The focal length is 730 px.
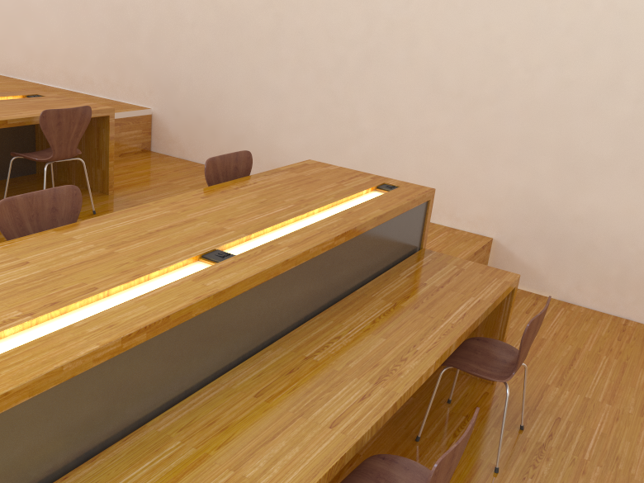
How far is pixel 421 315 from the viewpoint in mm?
3006

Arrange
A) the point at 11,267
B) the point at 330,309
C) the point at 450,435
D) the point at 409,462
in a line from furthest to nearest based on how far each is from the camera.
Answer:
the point at 450,435 → the point at 330,309 → the point at 409,462 → the point at 11,267

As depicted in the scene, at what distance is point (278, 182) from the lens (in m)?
3.55

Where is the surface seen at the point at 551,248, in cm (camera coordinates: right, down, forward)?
(156, 5, 499)

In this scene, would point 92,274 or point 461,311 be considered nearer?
point 92,274

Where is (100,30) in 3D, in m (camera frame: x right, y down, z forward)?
(-1.96, -1.86, 6.50)

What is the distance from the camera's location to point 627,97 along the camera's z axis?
4551 mm

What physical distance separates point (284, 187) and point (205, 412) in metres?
1.55

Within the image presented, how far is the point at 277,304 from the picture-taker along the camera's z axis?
262 cm

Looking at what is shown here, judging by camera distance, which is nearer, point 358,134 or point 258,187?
point 258,187

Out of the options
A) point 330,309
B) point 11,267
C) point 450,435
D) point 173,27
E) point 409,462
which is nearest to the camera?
point 11,267

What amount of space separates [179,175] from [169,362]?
3.89 metres

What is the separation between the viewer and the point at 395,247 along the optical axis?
3.53m

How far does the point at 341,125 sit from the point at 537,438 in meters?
2.96

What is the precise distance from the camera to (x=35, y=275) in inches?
86.2

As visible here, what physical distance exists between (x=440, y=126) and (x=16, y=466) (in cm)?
405

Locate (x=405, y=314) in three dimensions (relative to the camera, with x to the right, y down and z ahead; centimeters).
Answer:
(34, 30, 300)

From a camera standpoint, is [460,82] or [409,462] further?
[460,82]

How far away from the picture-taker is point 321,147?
5684 millimetres

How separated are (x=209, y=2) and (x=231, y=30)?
304mm

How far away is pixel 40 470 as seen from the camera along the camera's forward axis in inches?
69.1

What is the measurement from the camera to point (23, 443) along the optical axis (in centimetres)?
168

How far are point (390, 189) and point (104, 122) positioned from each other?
2289mm
